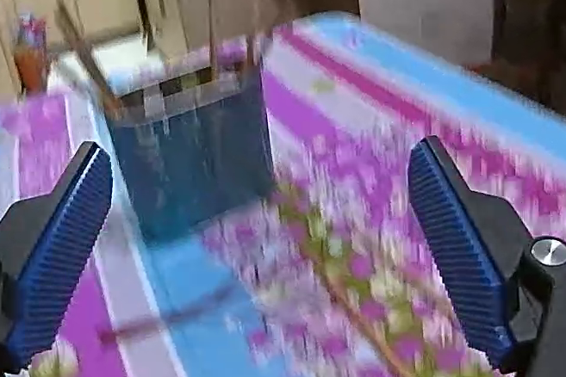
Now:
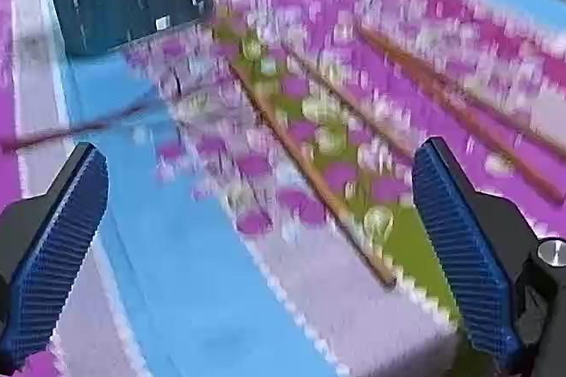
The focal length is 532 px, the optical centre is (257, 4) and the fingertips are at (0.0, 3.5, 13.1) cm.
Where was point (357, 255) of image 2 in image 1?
out of view
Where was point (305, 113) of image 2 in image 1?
[373, 293]
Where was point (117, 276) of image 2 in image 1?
out of view
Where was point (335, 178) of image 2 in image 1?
[405, 351]
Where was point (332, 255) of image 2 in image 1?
out of view
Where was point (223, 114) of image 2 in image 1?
[301, 298]
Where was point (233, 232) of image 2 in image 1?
out of view
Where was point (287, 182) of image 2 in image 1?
[365, 361]
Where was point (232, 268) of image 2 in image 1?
out of view
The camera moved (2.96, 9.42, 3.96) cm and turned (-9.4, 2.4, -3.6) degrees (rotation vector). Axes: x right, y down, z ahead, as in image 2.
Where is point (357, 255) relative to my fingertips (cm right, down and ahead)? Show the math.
Match in image 1: out of view, so can't triangulate
Estimated depth ≈ 25.5 cm
Right of the camera ≈ 5.3 cm
Down from the camera ≈ 13.3 cm
From the fingertips = (right, down, depth) − fingertips = (5.3, 13.3, 25.5) − (0.0, 3.5, 13.1) = (5.3, 9.8, 12.4) cm
Between the fingers? no
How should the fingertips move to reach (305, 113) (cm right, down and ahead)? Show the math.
Match in image 1: (373, 293)
Lens distortion: too large to triangulate
Estimated depth ≈ 36.9 cm
Right of the camera ≈ 3.4 cm
Down from the camera ≈ 7.7 cm
From the fingertips = (right, down, depth) − fingertips = (3.4, 7.7, 36.9) − (0.0, 3.5, 13.1) = (3.4, 4.2, 23.8) cm
Between the fingers? no
